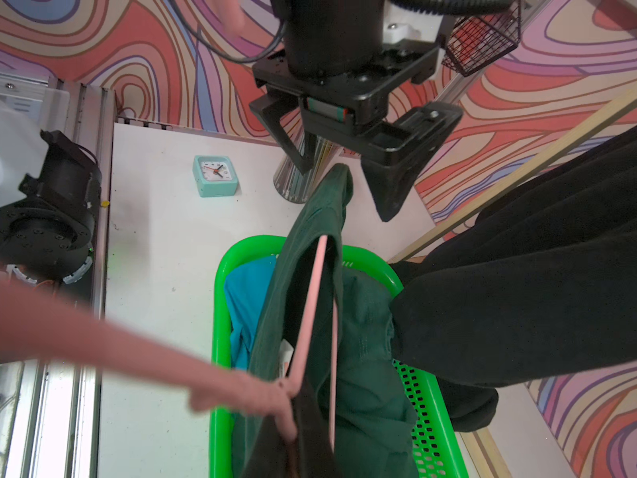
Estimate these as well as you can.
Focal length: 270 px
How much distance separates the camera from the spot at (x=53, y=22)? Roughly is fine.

35 cm

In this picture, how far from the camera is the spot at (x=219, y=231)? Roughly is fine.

41 cm

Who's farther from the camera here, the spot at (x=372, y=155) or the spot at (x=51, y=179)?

the spot at (x=51, y=179)

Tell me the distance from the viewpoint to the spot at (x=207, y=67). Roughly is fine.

47 cm

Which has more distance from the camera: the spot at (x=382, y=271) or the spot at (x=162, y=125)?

the spot at (x=162, y=125)

